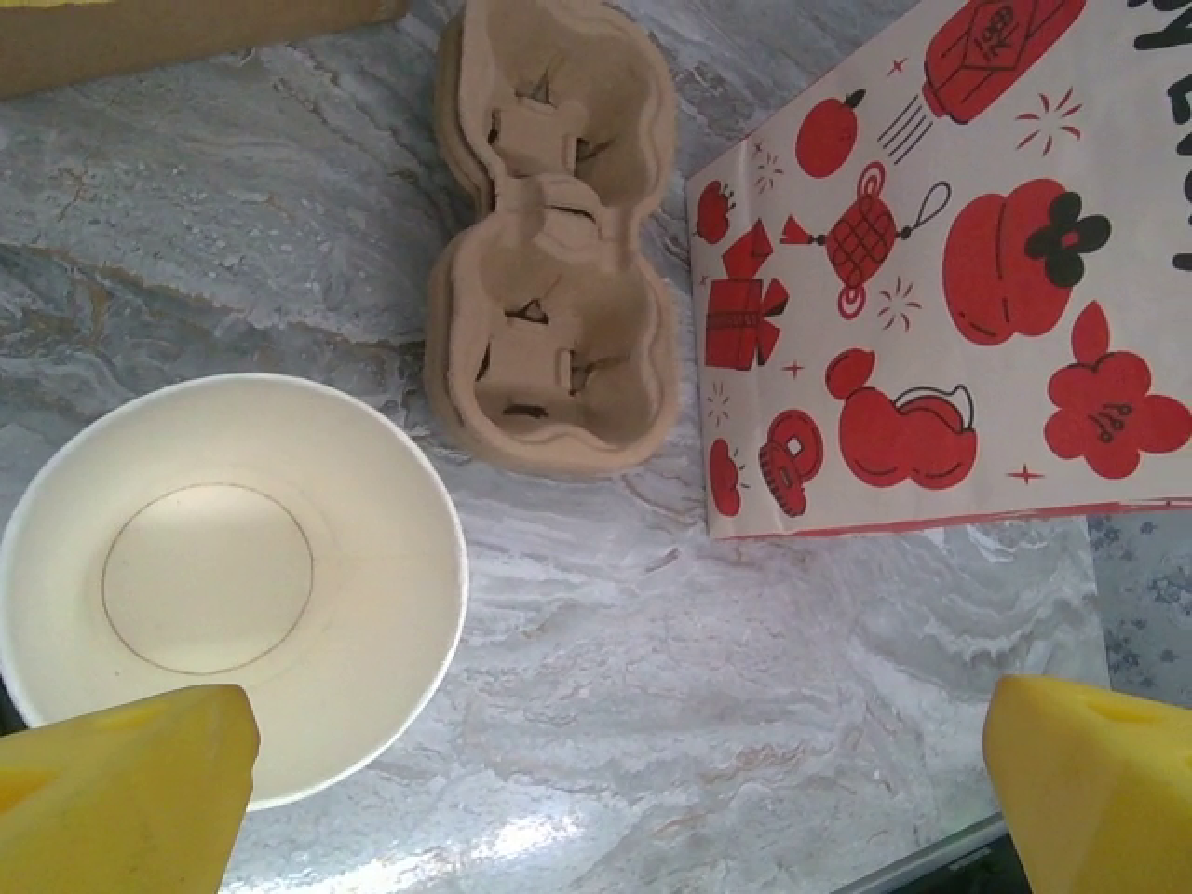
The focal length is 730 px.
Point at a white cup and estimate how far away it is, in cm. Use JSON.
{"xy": [250, 531], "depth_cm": 24.2}
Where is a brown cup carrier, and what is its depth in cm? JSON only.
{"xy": [552, 364], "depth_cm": 34.0}
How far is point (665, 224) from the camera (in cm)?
41.7
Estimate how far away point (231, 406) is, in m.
0.163
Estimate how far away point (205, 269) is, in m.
0.284
